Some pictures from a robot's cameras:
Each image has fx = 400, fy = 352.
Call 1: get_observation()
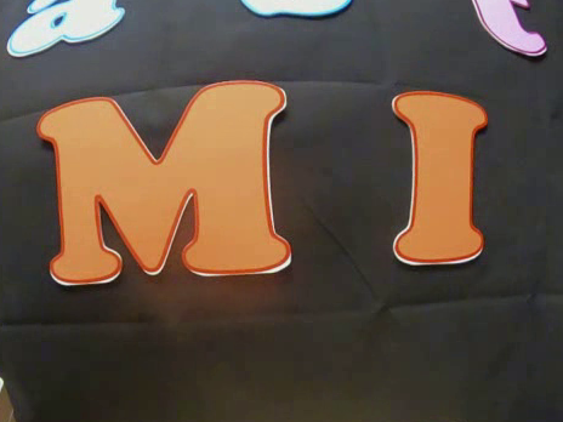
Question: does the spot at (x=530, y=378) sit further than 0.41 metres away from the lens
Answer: Yes.

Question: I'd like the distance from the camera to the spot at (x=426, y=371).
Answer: Approximately 0.591 metres.

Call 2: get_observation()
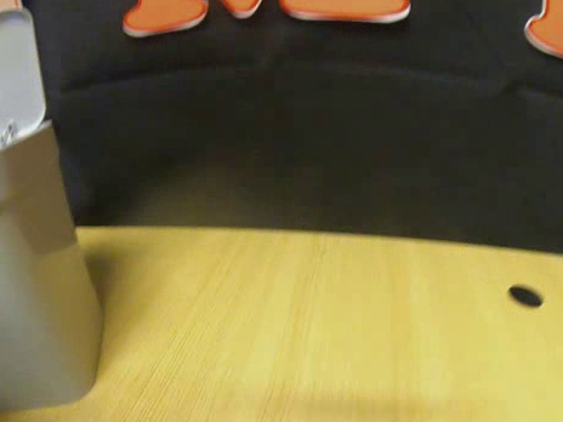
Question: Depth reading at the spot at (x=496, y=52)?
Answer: Approximately 0.453 metres.

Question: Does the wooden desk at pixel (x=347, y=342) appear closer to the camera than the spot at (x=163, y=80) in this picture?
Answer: Yes.

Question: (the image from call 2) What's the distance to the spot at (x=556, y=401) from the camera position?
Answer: Looks like 0.295 metres.

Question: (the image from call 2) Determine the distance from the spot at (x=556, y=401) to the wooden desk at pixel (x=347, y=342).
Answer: 0.256 metres

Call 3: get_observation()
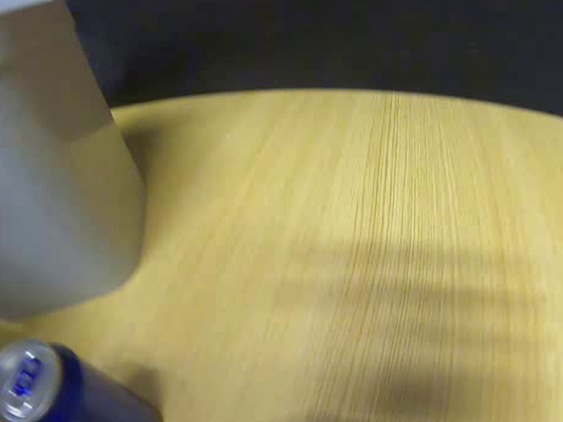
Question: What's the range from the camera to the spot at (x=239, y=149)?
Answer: 0.462 metres.

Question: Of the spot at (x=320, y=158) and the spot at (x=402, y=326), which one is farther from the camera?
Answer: I'd go with the spot at (x=320, y=158).

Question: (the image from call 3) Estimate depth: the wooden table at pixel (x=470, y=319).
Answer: 0.245 metres from the camera.

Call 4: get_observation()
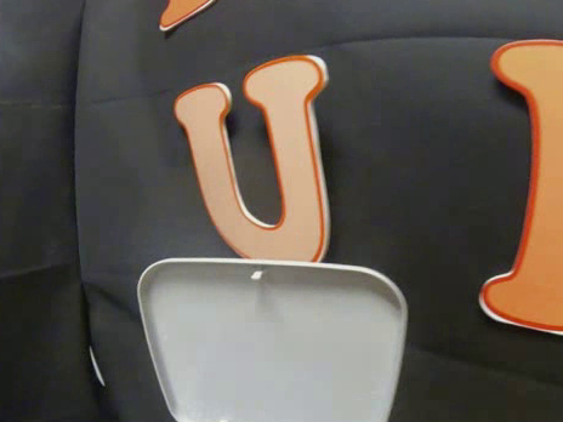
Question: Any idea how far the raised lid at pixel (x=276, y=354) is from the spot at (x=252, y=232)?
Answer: Somewhere around 0.261 metres.

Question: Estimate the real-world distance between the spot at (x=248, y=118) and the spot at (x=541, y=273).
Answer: My estimate is 0.386 metres.

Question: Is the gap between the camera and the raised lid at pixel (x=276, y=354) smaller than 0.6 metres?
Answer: Yes.

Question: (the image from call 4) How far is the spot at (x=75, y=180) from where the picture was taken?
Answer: Roughly 0.787 metres.

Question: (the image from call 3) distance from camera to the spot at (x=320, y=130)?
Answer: Somewhere near 0.467 metres.

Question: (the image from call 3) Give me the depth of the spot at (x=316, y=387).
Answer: Close to 0.224 metres.

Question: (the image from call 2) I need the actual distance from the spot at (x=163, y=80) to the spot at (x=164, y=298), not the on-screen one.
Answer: Around 0.372 metres.

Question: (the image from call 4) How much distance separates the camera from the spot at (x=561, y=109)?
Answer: It's 0.267 metres away.

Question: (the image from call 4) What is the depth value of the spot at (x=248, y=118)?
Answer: Depth: 0.488 metres.

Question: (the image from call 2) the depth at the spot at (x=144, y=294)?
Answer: Somewhere near 0.480 metres.

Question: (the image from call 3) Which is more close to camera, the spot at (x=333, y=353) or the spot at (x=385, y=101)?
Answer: The spot at (x=333, y=353) is closest.

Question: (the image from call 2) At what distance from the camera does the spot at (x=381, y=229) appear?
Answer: Looks like 0.650 metres.

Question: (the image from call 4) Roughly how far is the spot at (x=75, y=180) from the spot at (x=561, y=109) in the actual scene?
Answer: About 0.862 metres, straight-line.

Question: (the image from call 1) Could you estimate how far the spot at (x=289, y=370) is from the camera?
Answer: It's roughly 0.566 metres from the lens.

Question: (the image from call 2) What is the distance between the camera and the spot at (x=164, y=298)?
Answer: I'd say 0.469 metres.

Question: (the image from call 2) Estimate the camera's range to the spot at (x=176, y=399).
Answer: It's 0.305 metres away.

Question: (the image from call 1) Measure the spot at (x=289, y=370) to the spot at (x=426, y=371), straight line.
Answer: Somewhere around 0.246 metres.

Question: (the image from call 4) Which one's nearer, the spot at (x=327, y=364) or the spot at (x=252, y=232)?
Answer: Going with the spot at (x=327, y=364).

